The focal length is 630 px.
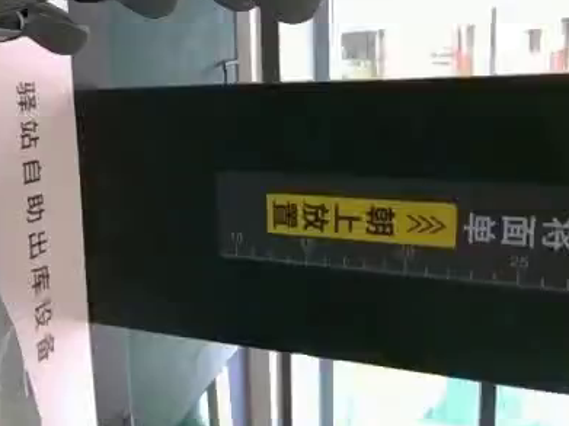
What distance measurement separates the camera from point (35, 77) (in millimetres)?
308

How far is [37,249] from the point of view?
0.317m

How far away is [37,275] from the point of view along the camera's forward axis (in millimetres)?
318

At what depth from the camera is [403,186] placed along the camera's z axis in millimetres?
302

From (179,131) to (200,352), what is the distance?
331 millimetres

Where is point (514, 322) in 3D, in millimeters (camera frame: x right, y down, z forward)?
(99, 47, 302)

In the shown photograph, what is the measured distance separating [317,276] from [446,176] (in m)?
0.079

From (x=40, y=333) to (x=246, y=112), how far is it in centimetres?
16.2

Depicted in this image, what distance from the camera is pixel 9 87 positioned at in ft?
0.943

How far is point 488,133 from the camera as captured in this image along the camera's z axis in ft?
0.940

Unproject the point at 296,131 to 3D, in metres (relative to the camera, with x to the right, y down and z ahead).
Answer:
(0.004, -0.040, 0.311)

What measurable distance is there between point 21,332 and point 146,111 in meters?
0.134

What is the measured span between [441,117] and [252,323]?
0.471 feet

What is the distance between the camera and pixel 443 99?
28.9 centimetres

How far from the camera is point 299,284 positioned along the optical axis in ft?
1.080

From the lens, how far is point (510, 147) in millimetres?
285

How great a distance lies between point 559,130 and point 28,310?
0.262 meters

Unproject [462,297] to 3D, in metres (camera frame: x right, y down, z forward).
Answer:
(0.078, 0.038, 0.306)
